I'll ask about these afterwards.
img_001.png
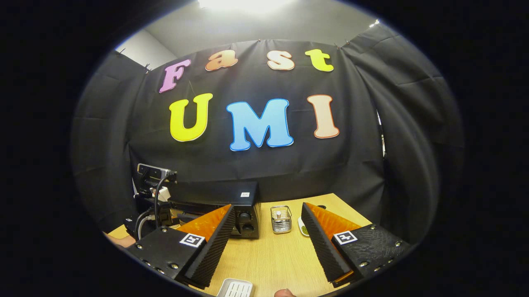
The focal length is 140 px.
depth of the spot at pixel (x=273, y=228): 40.4 cm.
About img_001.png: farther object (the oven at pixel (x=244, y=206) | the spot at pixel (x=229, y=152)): The spot at pixel (x=229, y=152).
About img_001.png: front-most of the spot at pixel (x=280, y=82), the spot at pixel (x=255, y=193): The spot at pixel (x=255, y=193).
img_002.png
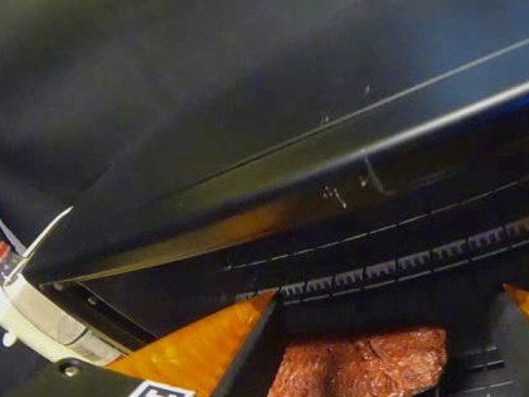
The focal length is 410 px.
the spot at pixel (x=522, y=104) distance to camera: 6.3 cm.
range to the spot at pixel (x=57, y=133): 58.3 cm.
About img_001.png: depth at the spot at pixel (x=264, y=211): 57.5 cm.
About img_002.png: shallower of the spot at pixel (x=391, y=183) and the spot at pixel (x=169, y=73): The spot at pixel (x=391, y=183).
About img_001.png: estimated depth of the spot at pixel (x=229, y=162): 68.5 cm.
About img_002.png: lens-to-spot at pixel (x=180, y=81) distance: 45.5 cm.
